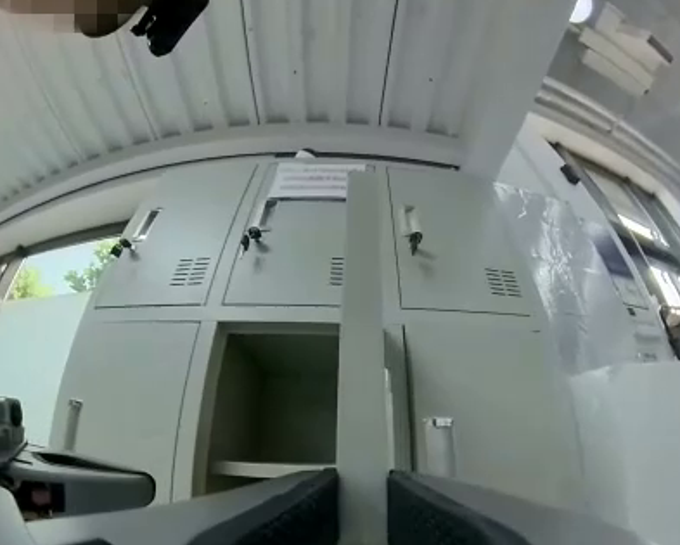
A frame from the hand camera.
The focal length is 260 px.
What is the depth value of pixel (540, 402) in centimeters? Format: JSON
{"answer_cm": 30.1}
Which one is closer to the lens, pixel (215, 357) or pixel (279, 123), in this image? Format: JSON
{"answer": "pixel (215, 357)"}
Determine whether pixel (244, 402) or pixel (147, 173) is closer to the camera. Format: JSON
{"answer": "pixel (244, 402)"}
How far from pixel (279, 123) is pixel (147, 173) in centimeters? Format: JSON
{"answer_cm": 87.3}
